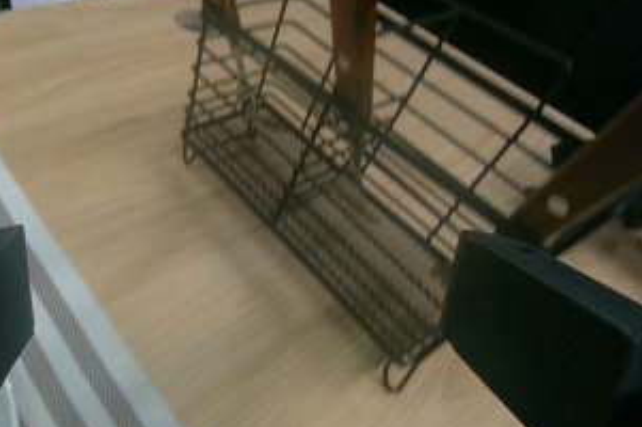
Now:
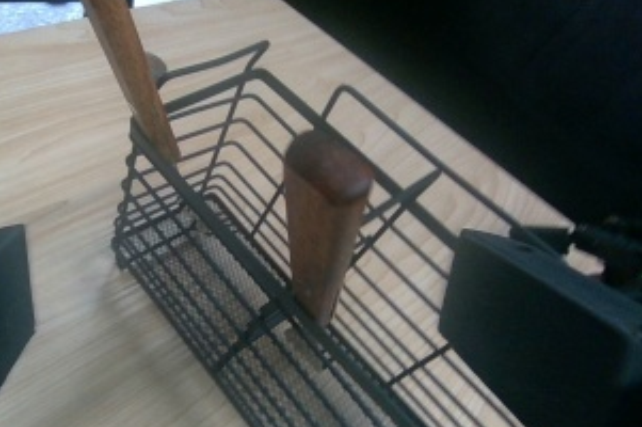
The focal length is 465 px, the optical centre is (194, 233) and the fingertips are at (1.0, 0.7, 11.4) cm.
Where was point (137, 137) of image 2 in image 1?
[208, 11]
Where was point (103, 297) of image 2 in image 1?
[173, 183]
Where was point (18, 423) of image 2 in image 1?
[106, 265]
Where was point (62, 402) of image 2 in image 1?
[142, 253]
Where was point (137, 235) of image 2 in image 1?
[204, 130]
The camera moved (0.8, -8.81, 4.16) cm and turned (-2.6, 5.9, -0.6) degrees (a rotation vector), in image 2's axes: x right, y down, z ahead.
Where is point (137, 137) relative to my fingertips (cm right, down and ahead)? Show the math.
In image 1: (208, 11)
Lens distortion: small
With the camera's turn undone = (208, 11) rotated by (2.6, -5.9, 0.6) degrees = (162, -16)
Disparity in y = -16 - 137 = -153 px
Pixels from centre = -16 - 233 = -249 px
Depth = (focal length · move down - pixels from centre · move ahead) / disparity = (465 · (-8.81) - (-249) · 4.16) / (-153) = (-4096.65 - (-1035.84)) / (-153) = -3060.81 / (-153) = 20.0 cm
Right of the camera = (x - centre x) · depth / focal length = (137 - 194) · 20.0 / 465 = -2.5 cm
Down from the camera = (y - centre y) · depth / focal length = (137 - 233) · 20.0 / 465 = -4.1 cm
From the fingertips = (right, down, depth) - fingertips = (-2.5, -4.1, 20.0) - (1.0, 0.7, 11.4) = (-3.5, -4.8, 8.6) cm
Would the fingertips close on that exact spot? no
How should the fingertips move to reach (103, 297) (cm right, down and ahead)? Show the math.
In image 1: (173, 183)
Lens distortion: small
With the camera's turn undone = (173, 183) rotated by (2.6, -5.9, 0.6) degrees = (125, 160)
Disparity in y = 160 - 297 = -137 px
Pixels from centre = 160 - 233 = -73 px
Depth = (focal length · move down - pixels from centre · move ahead) / disparity = (465 · (-8.81) - (-73) · 4.16) / (-137) = (-4096.65 - (-303.68)) / (-137) = -3792.97 / (-137) = 27.7 cm
Right of the camera = (x - centre x) · depth / focal length = (103 - 194) · 27.7 / 465 = -5.4 cm
Down from the camera = (y - centre y) · depth / focal length = (297 - 233) · 27.7 / 465 = 3.8 cm
From the fingertips = (right, down, depth) - fingertips = (-5.4, 3.8, 27.7) - (1.0, 0.7, 11.4) = (-6.4, 3.1, 16.3) cm
Would the fingertips close on that exact spot? no
